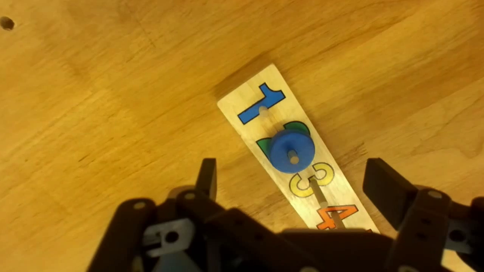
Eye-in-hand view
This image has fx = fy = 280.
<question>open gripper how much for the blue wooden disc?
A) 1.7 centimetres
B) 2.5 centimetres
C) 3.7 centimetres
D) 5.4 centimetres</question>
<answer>C</answer>
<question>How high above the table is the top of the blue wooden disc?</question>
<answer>1.7 centimetres</answer>
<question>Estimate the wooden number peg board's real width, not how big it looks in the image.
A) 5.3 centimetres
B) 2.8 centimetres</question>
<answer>A</answer>
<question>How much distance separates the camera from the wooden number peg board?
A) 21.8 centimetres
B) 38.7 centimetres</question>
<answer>A</answer>
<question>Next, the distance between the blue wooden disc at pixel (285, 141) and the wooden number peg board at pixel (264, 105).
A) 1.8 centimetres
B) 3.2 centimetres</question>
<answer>B</answer>
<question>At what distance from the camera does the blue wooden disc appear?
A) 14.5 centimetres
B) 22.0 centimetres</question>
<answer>B</answer>
